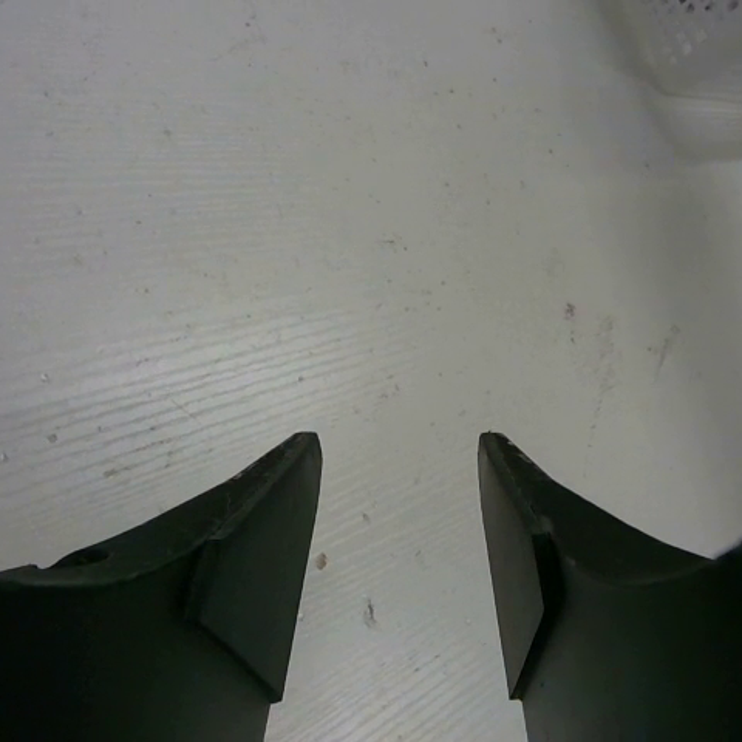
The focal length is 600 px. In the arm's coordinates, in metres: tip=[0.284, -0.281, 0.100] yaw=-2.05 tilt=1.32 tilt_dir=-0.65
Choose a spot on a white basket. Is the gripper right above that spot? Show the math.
White basket: pixel (724, 50)
Going straight down, the gripper lands at: (271, 504)
Error right in the picture ≈ 0.278 m
Error up in the picture ≈ 0.337 m
Picture right, in the arm's axes = (cos(yaw), sin(yaw)) = (cos(-2.05), sin(-2.05)) = (-0.461, -0.887)
Picture up, in the arm's axes = (-sin(yaw), cos(yaw)) = (0.887, -0.461)
Move = error right × picture right + error up × picture up = 0.278 × (-0.461, -0.887) + 0.337 × (0.887, -0.461) = (0.171, -0.402) m
Goal = tip + move = (0.284, -0.281) + (0.171, -0.402) = (0.455, -0.683) m
Length of the move = √(0.171² + (-0.402)²) = 0.437 m
Lined up (within 0.02 m)? 0.437 ≥ 0.02, so no
